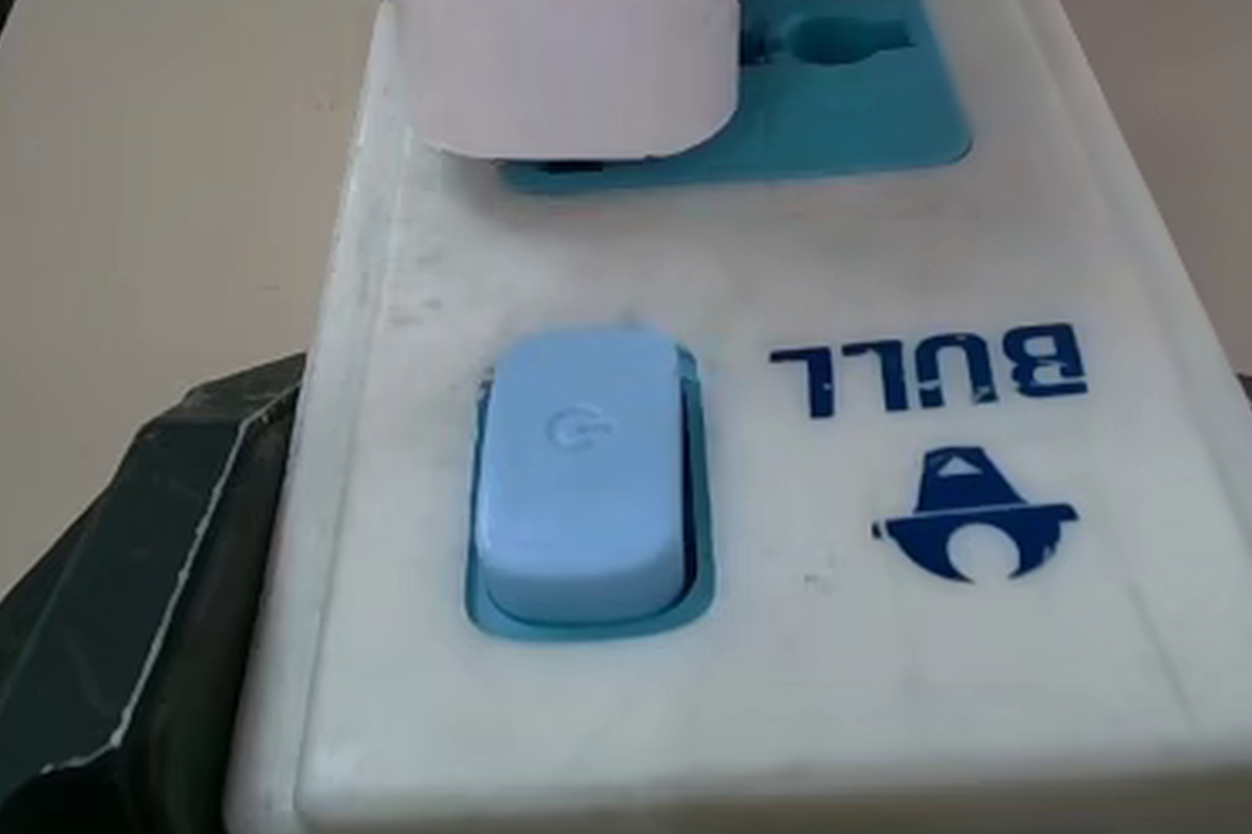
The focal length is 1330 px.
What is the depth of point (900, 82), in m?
0.095
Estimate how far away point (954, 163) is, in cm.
8.9
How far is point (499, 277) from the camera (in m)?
0.084
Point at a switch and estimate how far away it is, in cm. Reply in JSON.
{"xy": [580, 465], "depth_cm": 7.0}
